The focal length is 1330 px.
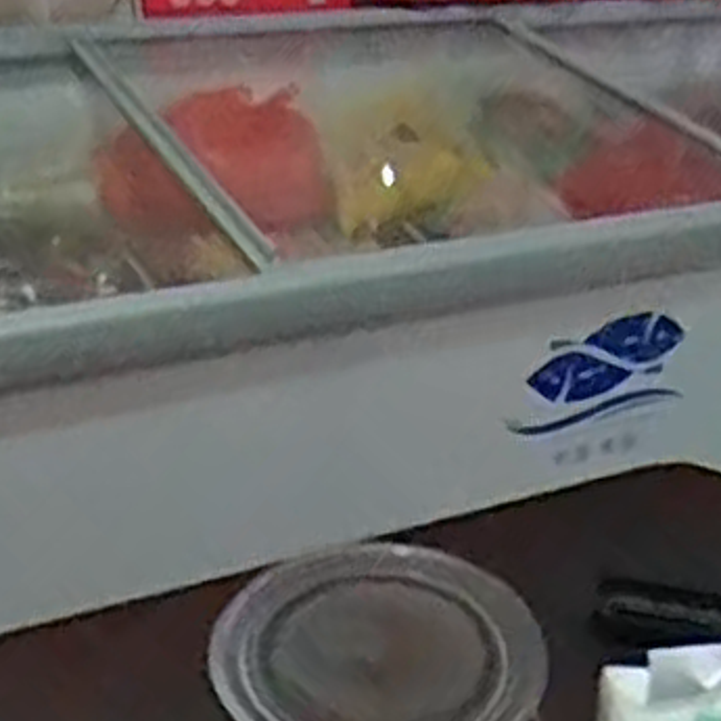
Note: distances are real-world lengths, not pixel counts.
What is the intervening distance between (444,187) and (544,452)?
644mm

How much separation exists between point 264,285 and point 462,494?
35.5 centimetres

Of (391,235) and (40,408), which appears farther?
(391,235)

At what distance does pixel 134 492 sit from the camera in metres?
1.54

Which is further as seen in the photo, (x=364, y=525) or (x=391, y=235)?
(x=391, y=235)

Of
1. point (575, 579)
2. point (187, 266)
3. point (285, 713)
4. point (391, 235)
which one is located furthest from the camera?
point (391, 235)

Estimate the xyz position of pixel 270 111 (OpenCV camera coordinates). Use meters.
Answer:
(-0.147, -0.407, 2.171)

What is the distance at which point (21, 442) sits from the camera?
1466mm

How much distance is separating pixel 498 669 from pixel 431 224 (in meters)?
1.30

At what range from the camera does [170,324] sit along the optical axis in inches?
58.27

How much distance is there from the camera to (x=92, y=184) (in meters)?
1.95

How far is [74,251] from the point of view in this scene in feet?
6.65

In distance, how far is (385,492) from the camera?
5.258 feet

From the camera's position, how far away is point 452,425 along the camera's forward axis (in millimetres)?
1593

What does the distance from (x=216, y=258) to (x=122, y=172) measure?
0.604ft

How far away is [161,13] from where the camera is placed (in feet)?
7.07

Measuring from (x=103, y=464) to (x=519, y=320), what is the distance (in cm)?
51.0

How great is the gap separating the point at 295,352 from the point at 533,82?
3.319ft

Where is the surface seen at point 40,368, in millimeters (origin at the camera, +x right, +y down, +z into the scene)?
(-338, 8, 1450)

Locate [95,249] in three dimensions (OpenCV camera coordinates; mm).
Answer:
(-394, -166, 2014)

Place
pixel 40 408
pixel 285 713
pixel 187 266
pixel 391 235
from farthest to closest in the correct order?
pixel 391 235 → pixel 187 266 → pixel 40 408 → pixel 285 713

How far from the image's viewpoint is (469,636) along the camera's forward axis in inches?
40.35

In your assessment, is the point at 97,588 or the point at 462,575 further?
the point at 97,588
